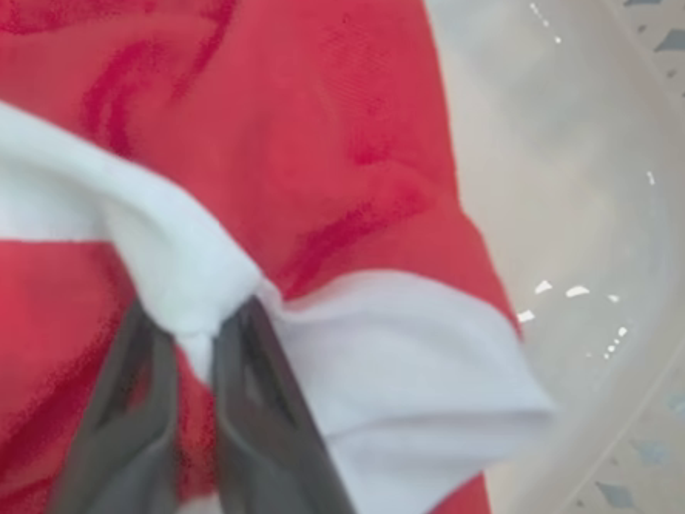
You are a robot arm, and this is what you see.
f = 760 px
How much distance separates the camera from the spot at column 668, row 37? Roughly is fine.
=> 17 centimetres
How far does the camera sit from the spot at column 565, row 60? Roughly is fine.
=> 18 centimetres
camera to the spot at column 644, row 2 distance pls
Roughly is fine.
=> 16 centimetres
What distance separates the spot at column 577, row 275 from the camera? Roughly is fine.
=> 20 centimetres
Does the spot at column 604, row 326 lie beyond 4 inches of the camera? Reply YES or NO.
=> YES
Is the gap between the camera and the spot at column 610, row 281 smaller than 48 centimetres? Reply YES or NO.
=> YES
